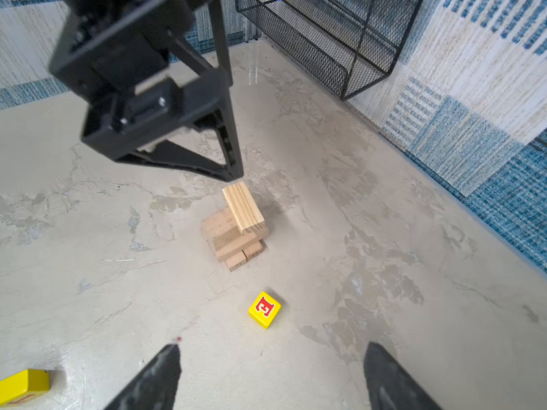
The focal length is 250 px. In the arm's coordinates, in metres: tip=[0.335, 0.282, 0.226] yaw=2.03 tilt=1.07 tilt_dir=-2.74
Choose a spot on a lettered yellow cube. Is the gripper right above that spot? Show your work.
Lettered yellow cube: at (18, 388)
Where the gripper would land: (250, 388)
Gap right in the picture ≈ -0.210 m
Gap up in the picture ≈ 0.000 m
Picture right, in the arm's axes = (cos(yaw), sin(yaw)) = (cos(2.03), sin(2.03)) = (-0.443, 0.896)
Picture up, in the arm's axes = (-sin(yaw), cos(yaw)) = (-0.896, -0.443)
Move = gap right * picture right + gap up * picture up = -0.210 * (-0.443, 0.896) + 0.000 * (-0.896, -0.443) = (0.093, -0.188) m
New position = tip + move = (0.335, 0.282) + (0.093, -0.188) = (0.428, 0.094) m
Length of the move = sqrt(0.093^2 + (-0.188)^2) = 0.210 m
Lined up (within 0.02 m)? 0.210 >= 0.02, so no
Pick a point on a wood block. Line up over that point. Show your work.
Wood block: at (248, 217)
Where the gripper would land: (250, 388)
Gap right in the picture ≈ -0.012 m
Gap up in the picture ≈ 0.152 m
Picture right, in the arm's axes = (cos(yaw), sin(yaw)) = (cos(2.03), sin(2.03)) = (-0.443, 0.896)
Picture up, in the arm's axes = (-sin(yaw), cos(yaw)) = (-0.896, -0.443)
Move = gap right * picture right + gap up * picture up = -0.012 * (-0.443, 0.896) + 0.152 * (-0.896, -0.443) = (-0.131, -0.078) m
New position = tip + move = (0.335, 0.282) + (-0.131, -0.078) = (0.204, 0.204) m
Length of the move = sqrt((-0.131)^2 + (-0.078)^2) = 0.152 m
Lined up already (within 0.02 m)? 0.152 >= 0.02, so no
